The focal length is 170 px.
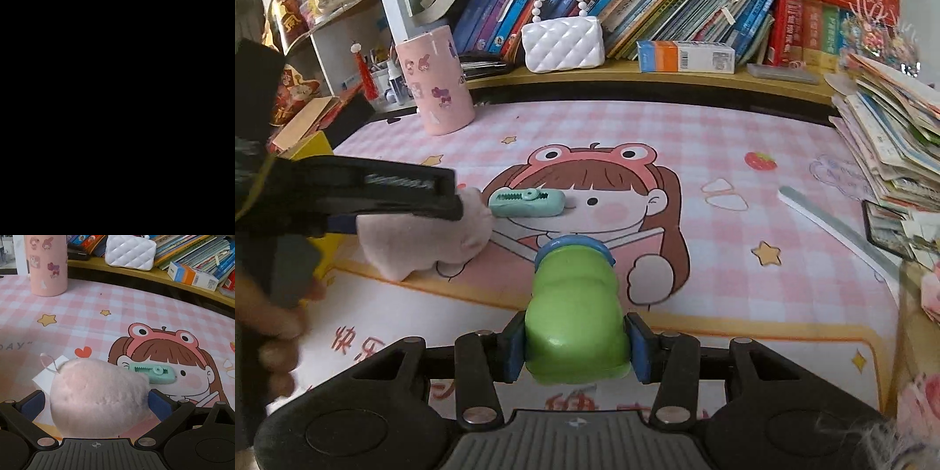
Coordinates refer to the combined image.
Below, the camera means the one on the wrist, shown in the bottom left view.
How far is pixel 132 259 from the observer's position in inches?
15.36

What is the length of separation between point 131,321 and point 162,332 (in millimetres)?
64

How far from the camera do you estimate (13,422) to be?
67 mm

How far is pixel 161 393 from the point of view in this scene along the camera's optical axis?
132 mm

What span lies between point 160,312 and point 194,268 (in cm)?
20.8

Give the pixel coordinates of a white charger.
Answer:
[48, 375]

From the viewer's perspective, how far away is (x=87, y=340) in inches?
10.75

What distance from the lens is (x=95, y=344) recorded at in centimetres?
27.0

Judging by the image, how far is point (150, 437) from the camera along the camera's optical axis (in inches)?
2.59

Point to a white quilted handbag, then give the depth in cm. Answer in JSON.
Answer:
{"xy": [130, 252], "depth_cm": 37.7}

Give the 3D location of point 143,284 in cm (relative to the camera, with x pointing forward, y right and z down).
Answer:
(43.8, 7.4, -18.2)

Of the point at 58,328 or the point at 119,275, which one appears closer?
the point at 58,328

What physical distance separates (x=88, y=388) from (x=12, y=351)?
17.9cm

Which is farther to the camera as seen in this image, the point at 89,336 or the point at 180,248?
the point at 180,248

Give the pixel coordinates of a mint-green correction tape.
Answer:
(152, 373)

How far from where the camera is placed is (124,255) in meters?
0.383

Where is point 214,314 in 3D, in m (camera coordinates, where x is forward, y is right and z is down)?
(0.423, 0.278, -0.104)

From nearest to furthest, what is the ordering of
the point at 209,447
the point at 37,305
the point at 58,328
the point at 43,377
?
the point at 209,447, the point at 43,377, the point at 58,328, the point at 37,305

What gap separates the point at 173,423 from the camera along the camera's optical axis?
7.6cm

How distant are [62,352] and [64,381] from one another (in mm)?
134

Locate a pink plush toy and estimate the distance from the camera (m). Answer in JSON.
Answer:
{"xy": [99, 396], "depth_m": 0.120}
